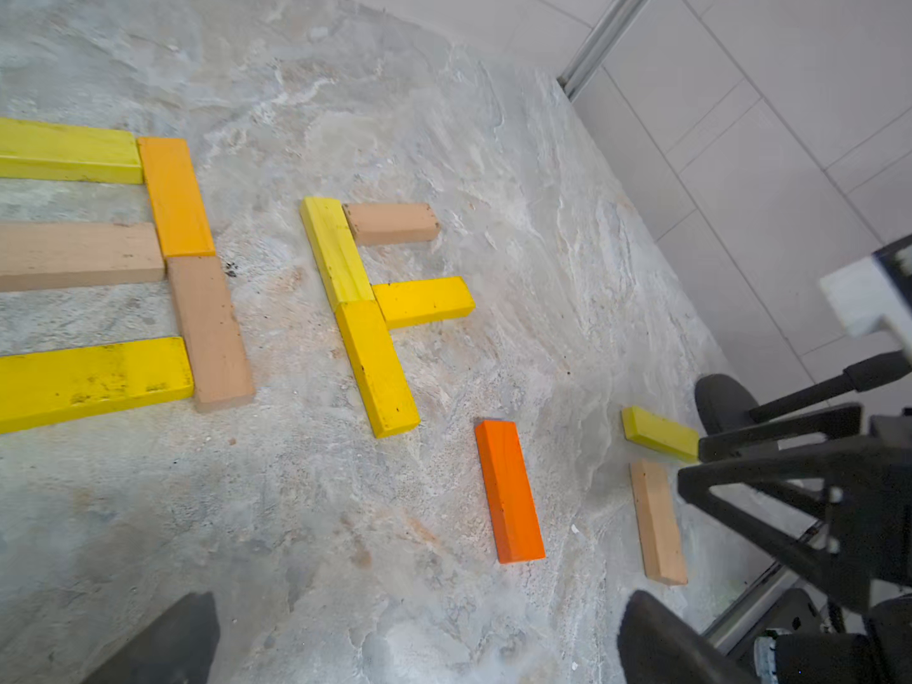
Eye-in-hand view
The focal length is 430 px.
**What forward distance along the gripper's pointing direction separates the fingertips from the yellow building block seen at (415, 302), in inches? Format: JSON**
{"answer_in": 9.6}

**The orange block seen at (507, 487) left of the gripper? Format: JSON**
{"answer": false}

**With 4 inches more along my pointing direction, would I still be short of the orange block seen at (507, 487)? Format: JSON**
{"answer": true}

